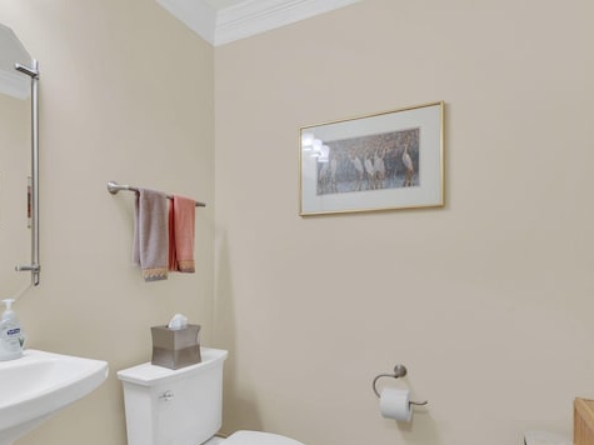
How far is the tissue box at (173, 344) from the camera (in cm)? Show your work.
Edge pixels: (152, 347), (200, 347)
Physical size ≈ 19.7 cm
Apparent size = 200 − 152 = 48 px
Focal length ≈ 380 px
Depth = focal length × physical size / apparent size = 380 × 19.7 / 48 = 156.0 cm
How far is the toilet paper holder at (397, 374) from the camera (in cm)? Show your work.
Edge pixels: (396, 364), (423, 406)
Physical size ≈ 21.2 cm
Apparent size = √((423 − 396)² + (406 − 364)²) = 50 px
Depth = focal length × physical size / apparent size = 380 × 21.2 / 50 = 161.1 cm
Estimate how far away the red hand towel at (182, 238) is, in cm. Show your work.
Edge pixels: (183, 196), (182, 272)
Physical size ≈ 33.8 cm
Apparent size = √((183 − 182)² + (272 − 196)²) = 76 px
Depth = focal length × physical size / apparent size = 380 × 33.8 / 76 = 169.0 cm
